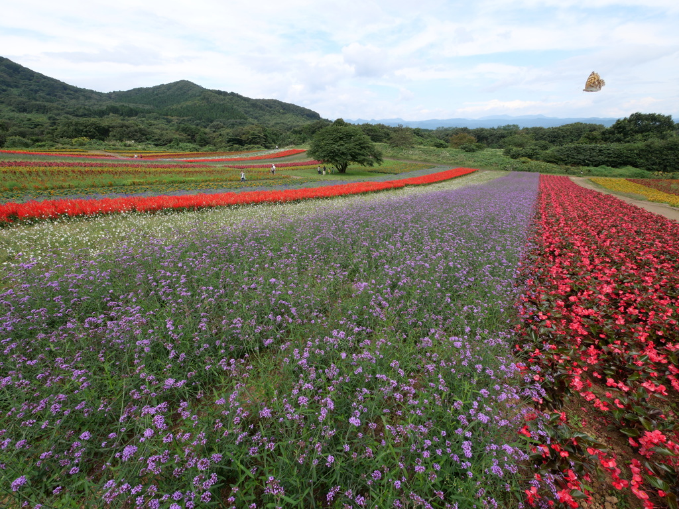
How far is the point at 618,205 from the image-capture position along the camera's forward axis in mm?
14641

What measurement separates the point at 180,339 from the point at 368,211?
8378 millimetres

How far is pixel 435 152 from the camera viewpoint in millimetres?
61250

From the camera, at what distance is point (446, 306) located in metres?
4.46

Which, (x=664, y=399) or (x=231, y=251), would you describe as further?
(x=231, y=251)

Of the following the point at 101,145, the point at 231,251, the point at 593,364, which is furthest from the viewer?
the point at 101,145

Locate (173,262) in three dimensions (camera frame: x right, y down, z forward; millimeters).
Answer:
(-3322, 153, 5402)

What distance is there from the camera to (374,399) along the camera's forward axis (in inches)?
92.7

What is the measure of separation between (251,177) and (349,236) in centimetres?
2292

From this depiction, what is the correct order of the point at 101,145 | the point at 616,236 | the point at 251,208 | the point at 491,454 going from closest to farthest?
the point at 491,454 < the point at 616,236 < the point at 251,208 < the point at 101,145

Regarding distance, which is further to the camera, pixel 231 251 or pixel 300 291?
pixel 231 251

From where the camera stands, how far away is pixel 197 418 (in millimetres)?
2232

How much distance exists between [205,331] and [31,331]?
2.36 meters

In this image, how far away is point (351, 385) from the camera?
9.16ft

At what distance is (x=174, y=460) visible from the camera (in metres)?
2.01

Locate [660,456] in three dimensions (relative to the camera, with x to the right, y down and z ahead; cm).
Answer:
(315, 199, 266)

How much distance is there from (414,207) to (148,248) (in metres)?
9.49

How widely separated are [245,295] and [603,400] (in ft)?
16.1

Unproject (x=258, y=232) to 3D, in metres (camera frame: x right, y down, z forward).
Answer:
(-2.27, -0.62, 7.55)

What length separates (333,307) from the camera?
429cm

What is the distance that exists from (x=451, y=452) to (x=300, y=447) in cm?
121

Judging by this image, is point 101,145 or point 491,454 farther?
point 101,145

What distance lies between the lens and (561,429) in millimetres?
2590
